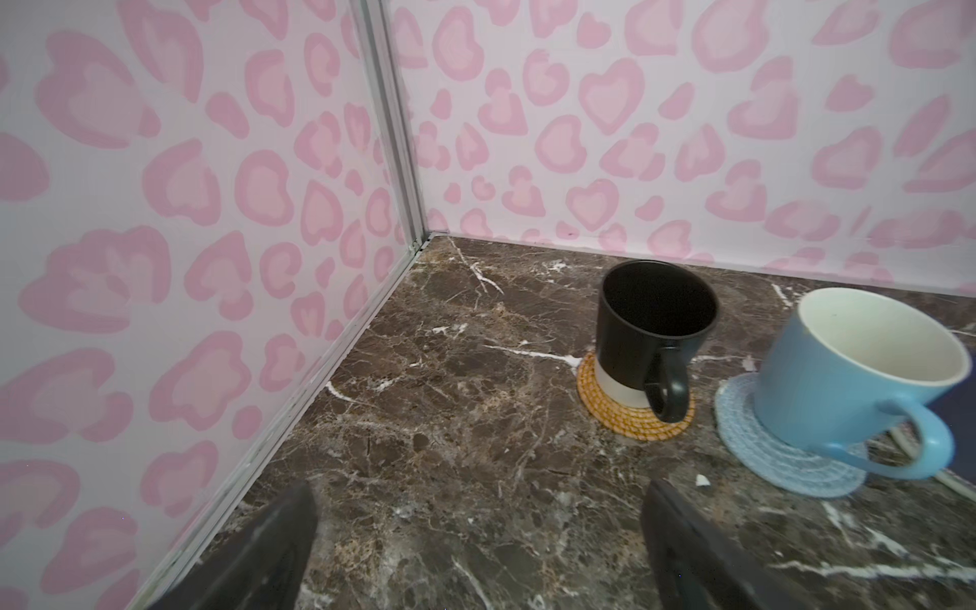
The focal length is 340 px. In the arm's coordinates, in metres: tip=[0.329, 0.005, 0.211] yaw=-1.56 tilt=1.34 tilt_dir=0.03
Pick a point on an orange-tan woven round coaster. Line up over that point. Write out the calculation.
Orange-tan woven round coaster: pixel (632, 422)
Spot straight below the gripper: below the image
Gap right in the image: about 0.132 m
Gap up in the image: about 0.133 m
Image right, in the arm's axes = (cos(yaw), sin(yaw)) = (cos(-1.56), sin(-1.56)) = (0.011, -1.000)
Image up, in the arm's axes = (-sin(yaw), cos(yaw)) = (1.000, 0.011)
Move = gap right * image right + gap up * image up = 0.132 * (0.011, -1.000) + 0.133 * (1.000, 0.011) = (0.134, -0.131) m
New position = tip + move = (0.329, 0.005) + (0.134, -0.131) = (0.463, -0.126) m
Length of the move = sqrt(0.134^2 + (-0.131)^2) = 0.187 m
Lined up before moving (within 0.02 m)? 0.187 >= 0.02, so no
